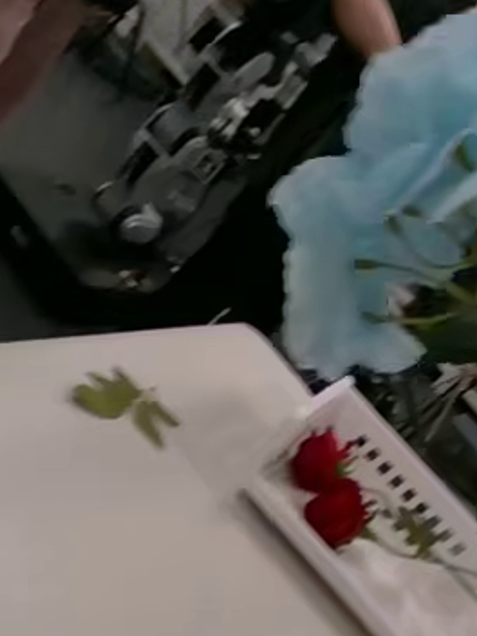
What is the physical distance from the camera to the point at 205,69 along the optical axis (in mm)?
2370

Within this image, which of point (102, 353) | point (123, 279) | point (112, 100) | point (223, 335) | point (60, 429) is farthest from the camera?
point (112, 100)

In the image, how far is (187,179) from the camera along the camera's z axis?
2518 mm

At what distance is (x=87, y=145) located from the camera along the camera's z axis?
3.677 m

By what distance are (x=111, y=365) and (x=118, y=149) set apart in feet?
11.110

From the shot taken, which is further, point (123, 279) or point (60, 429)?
point (123, 279)

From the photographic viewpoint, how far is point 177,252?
274.3cm

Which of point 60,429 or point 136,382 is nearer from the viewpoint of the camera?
point 60,429

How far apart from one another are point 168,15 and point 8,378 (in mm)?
5284

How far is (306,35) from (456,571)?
1.794m

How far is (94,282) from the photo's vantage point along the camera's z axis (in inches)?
88.30

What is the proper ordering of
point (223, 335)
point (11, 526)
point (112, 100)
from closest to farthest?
point (11, 526) → point (223, 335) → point (112, 100)

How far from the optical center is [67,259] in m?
2.239

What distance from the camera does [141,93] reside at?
5.257m

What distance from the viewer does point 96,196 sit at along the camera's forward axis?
2600 mm

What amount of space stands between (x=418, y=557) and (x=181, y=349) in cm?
44.4

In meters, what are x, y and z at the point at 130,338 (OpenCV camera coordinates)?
(-0.134, 0.027, 0.887)

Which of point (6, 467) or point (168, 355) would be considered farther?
point (168, 355)

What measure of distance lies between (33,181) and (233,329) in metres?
1.578

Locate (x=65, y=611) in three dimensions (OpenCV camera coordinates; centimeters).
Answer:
(-12.6, 21.4, 49.7)

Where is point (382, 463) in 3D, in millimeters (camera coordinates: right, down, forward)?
(203, 206, 988)

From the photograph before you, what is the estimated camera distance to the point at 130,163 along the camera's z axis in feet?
8.316

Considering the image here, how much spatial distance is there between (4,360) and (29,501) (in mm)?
168
